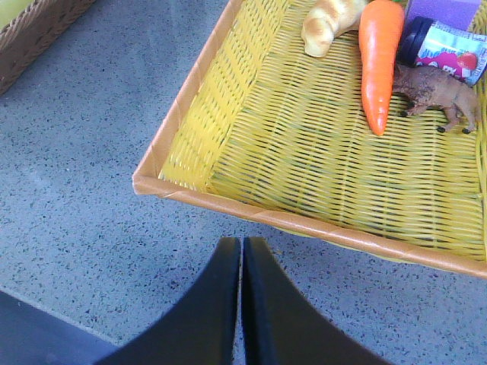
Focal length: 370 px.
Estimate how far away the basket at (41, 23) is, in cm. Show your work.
Actual size ≈ 4.4 cm
Edge pixels: (17, 17), (47, 47)
Size in pixels = √((47 - 17)² + (47 - 17)²) = 42 px
Depth = focal length · actual size / size in pixels = 370 · 4.4 / 42 = 38.8 cm
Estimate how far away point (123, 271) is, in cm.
29.1
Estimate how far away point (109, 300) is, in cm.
28.0
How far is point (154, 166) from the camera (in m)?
0.252
